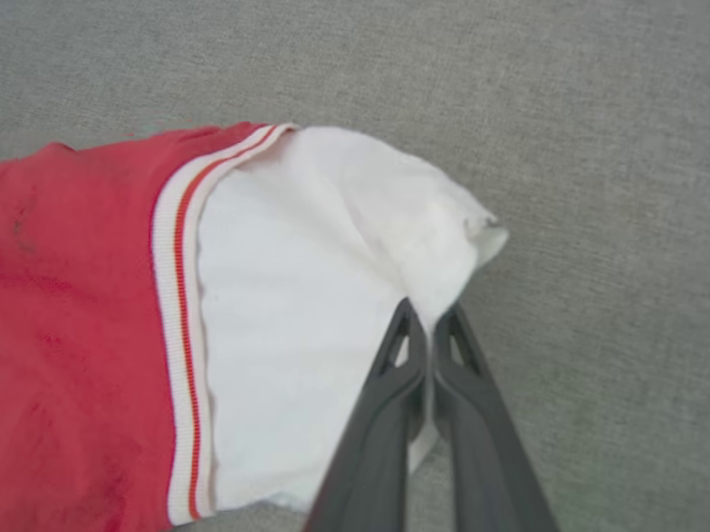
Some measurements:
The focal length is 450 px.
The camera is separated from the spot at (683, 418) by 125 mm.
The camera is separated from the spot at (547, 222) by 153 mm.
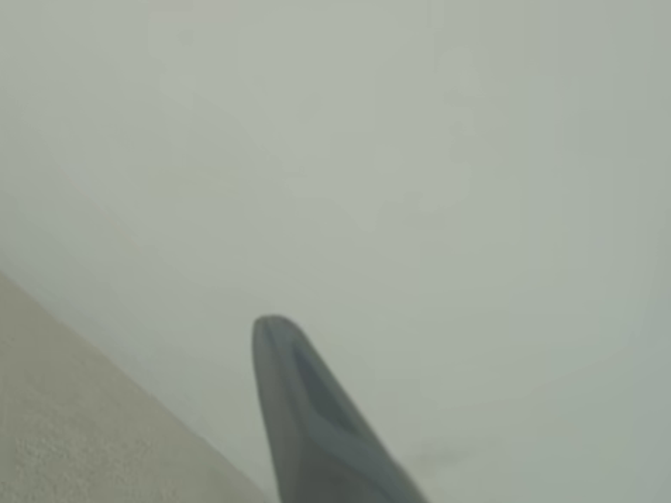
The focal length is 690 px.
The camera is separated from the spot at (262, 183) by 674 mm.
The camera is separated from the spot at (478, 214) by 780 mm.
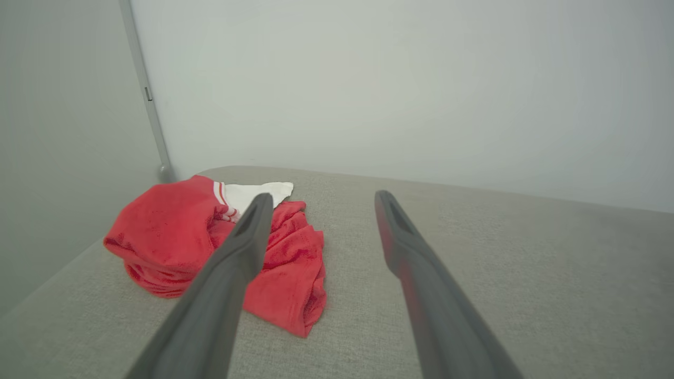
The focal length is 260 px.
The camera is separated from the spot at (174, 113) by 730 mm.
The camera is separated from the spot at (331, 141) by 684 mm.
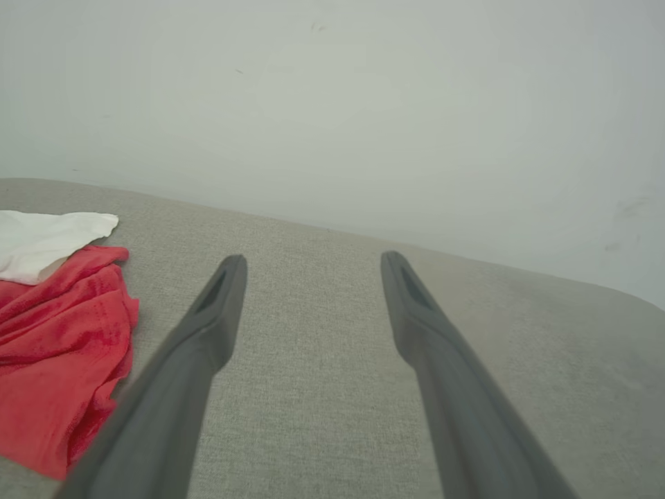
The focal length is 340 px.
The camera is separated from the spot at (603, 427) by 290 mm.
The camera is separated from the spot at (210, 52) by 517 mm.
